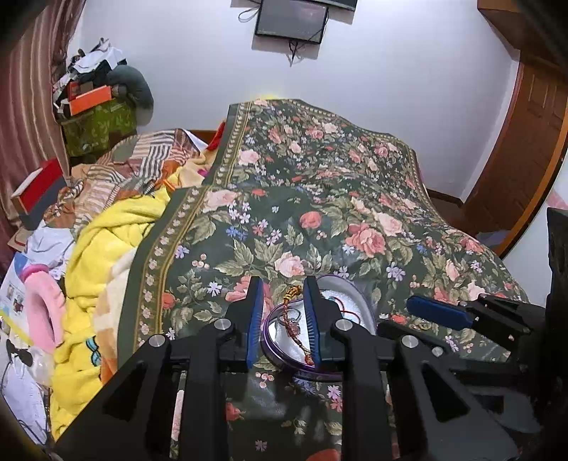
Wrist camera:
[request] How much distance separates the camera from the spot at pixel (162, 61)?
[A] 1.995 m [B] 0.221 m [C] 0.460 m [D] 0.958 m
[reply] D
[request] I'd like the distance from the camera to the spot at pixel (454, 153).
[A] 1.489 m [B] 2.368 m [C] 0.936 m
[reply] A
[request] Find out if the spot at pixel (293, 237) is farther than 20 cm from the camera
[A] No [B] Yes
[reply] B
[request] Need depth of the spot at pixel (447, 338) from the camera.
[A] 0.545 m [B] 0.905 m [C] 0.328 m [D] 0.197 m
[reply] D
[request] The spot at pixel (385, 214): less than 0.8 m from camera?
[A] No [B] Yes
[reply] B
